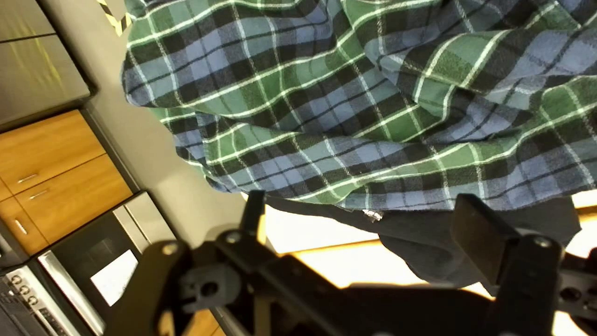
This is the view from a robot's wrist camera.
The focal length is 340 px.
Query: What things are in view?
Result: A plaid cloth, dark fabric, a black gripper, wooden drawers, an oven-like appliance with a white paper on it, and a grey floor.
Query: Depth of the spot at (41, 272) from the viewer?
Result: 1.967 meters.
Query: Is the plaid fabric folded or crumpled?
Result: Loosely crumpled
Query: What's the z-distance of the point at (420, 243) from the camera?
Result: 0.385 meters.
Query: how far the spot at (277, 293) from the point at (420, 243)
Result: 0.335 meters.
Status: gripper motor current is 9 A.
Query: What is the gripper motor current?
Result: The gripper motor current is 9 A.
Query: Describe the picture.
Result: A robot gripper is near a crumpled green and blue plaid cloth, with wooden drawers and a kitchen appliance in the background.
